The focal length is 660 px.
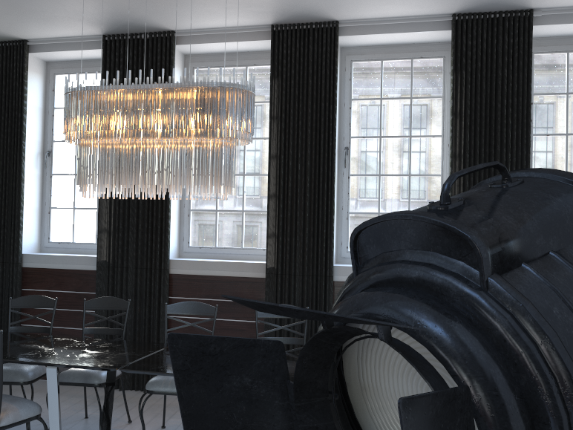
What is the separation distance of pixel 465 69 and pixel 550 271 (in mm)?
5139

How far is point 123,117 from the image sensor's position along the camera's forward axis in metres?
3.96

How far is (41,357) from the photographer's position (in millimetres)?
3927

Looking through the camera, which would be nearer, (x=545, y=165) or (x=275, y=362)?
(x=275, y=362)

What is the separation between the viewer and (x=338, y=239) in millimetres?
6020

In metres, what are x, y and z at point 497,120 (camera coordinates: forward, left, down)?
(5.34, -1.69, -0.76)

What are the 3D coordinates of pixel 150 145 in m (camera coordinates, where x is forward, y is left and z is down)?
(3.99, 0.83, -0.42)

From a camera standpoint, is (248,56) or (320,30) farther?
(248,56)

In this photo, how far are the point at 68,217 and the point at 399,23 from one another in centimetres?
375

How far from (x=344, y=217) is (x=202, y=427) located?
5.41m

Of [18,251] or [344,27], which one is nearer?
[344,27]

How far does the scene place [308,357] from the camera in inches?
25.0

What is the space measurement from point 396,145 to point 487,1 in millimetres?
1426

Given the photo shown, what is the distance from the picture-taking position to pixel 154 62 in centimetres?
601

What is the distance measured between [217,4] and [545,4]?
2571mm

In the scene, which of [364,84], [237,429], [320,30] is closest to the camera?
[237,429]

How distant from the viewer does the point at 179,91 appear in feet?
12.8

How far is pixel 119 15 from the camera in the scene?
559 centimetres

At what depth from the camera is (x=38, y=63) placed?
664 centimetres

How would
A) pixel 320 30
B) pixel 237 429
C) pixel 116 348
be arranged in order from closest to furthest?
pixel 237 429 < pixel 116 348 < pixel 320 30

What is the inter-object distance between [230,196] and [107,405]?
95.9 inches

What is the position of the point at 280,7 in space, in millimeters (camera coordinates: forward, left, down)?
(5336, 52, -1680)

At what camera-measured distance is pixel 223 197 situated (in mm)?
4007
